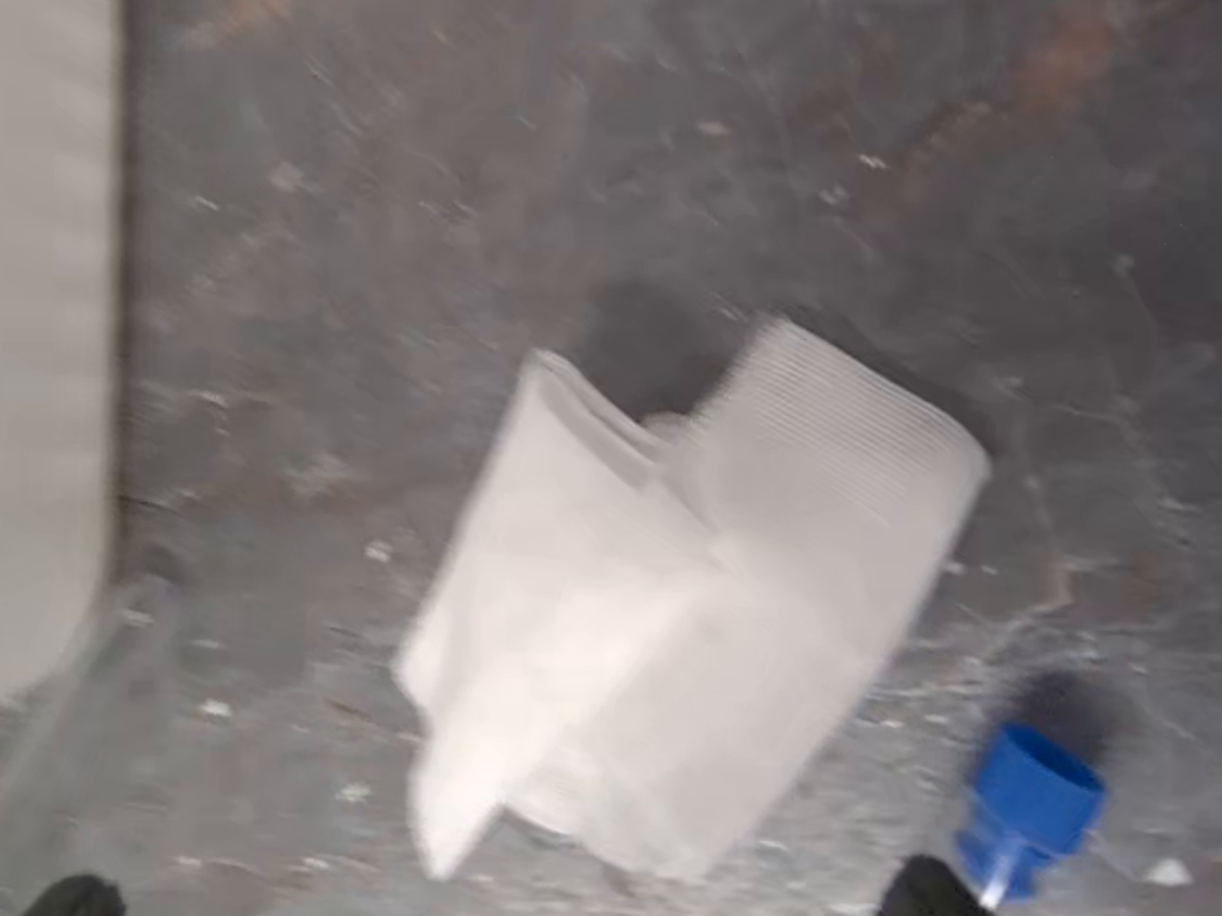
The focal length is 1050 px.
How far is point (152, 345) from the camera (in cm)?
25.8
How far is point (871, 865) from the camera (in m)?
0.172
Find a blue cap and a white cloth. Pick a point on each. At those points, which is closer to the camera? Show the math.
Blue cap: pixel (1032, 803), depth ~ 14.9 cm
White cloth: pixel (687, 574), depth ~ 17.8 cm
Comparison: 14.9 < 17.8
Answer: blue cap
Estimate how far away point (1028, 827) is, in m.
0.149
